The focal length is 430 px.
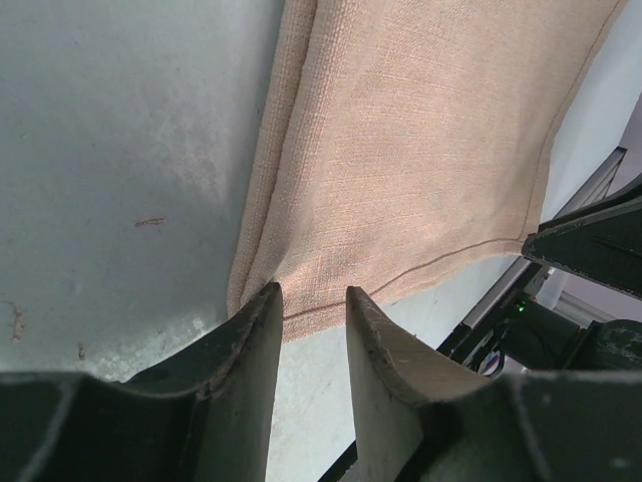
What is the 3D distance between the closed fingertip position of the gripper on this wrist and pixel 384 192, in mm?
52

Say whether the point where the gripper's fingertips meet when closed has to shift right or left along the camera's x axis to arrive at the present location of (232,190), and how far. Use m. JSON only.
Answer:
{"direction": "left", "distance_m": 0.020}

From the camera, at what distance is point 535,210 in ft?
1.040

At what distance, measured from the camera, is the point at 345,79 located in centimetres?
12.4

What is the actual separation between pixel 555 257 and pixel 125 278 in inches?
9.66

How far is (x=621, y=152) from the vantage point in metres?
0.568

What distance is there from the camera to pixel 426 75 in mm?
155

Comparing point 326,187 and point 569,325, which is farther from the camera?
point 569,325

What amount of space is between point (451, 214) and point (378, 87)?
10.6 centimetres

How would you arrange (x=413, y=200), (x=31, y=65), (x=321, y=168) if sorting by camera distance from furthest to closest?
(x=413, y=200) > (x=321, y=168) > (x=31, y=65)

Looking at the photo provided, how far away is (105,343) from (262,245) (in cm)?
5.1

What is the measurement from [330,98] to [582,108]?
0.305 metres

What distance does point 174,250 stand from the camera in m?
0.114

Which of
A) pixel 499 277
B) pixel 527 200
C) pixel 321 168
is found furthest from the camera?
pixel 499 277

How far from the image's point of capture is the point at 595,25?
0.840 ft

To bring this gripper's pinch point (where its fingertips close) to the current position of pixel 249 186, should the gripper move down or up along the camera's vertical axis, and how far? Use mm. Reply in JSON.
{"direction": "up", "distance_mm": 34}

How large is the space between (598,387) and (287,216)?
0.348 ft

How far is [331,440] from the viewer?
266 millimetres

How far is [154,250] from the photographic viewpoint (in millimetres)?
110

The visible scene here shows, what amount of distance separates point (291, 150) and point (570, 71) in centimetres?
22.1

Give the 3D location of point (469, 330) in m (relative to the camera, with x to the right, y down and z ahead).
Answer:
(0.133, 0.081, 0.388)

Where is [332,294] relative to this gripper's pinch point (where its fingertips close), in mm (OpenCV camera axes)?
(9, 3, 24)

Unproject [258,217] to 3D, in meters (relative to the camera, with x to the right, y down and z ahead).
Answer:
(-0.019, -0.007, 0.128)

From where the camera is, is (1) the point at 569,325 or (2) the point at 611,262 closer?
(2) the point at 611,262

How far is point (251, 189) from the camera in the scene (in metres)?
0.124

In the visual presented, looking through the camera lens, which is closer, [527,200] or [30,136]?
[30,136]

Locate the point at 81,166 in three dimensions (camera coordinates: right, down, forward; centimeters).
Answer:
(-4.9, -1.5, 8.7)
